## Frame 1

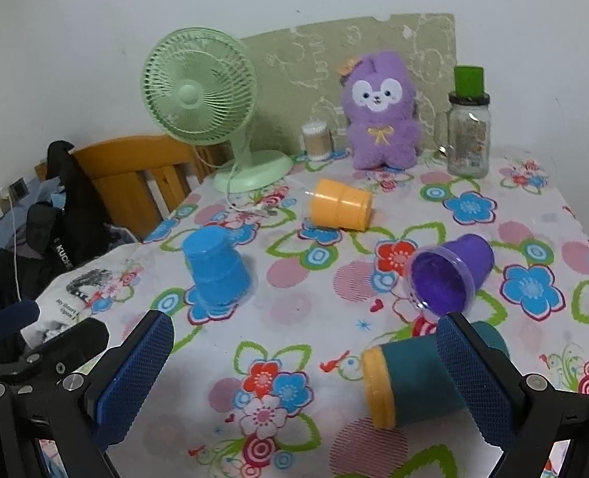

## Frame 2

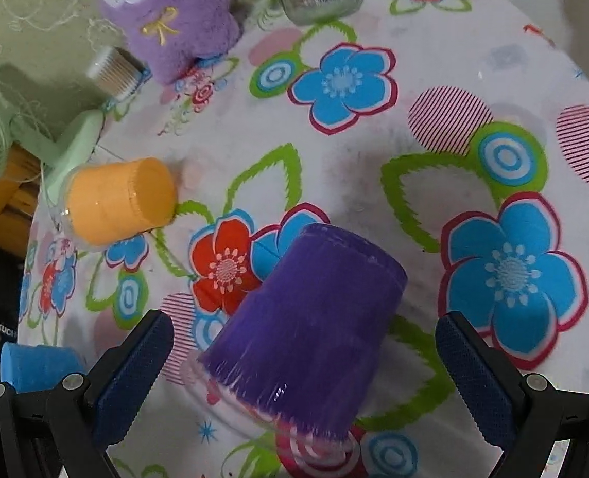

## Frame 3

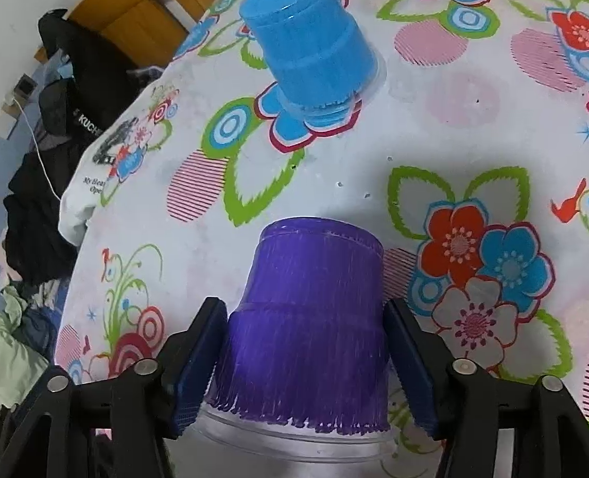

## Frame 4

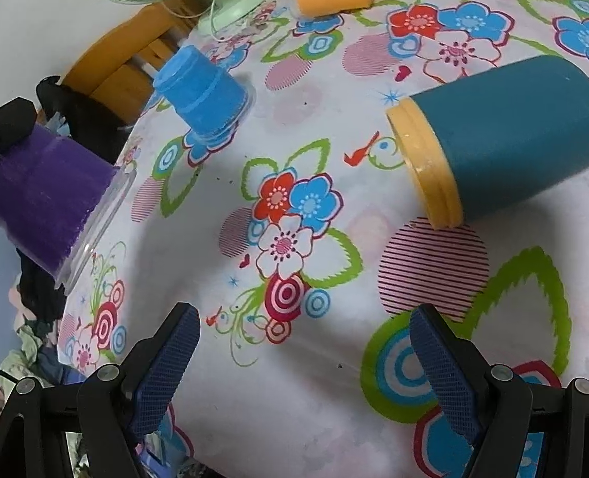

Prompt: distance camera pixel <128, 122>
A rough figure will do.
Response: around 0.95 m

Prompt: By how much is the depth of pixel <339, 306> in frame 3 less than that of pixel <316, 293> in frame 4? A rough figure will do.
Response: 0.08 m

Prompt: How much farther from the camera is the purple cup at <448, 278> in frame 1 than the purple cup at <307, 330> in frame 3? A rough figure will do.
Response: 0.22 m

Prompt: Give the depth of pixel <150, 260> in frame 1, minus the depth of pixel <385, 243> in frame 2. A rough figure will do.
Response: 0.32 m

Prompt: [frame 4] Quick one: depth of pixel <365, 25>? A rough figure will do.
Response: around 0.25 m

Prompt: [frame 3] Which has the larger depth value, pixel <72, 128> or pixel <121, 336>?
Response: pixel <72, 128>

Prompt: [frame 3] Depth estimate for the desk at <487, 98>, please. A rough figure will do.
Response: around 0.15 m

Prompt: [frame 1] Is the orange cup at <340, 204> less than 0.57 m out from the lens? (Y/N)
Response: Y

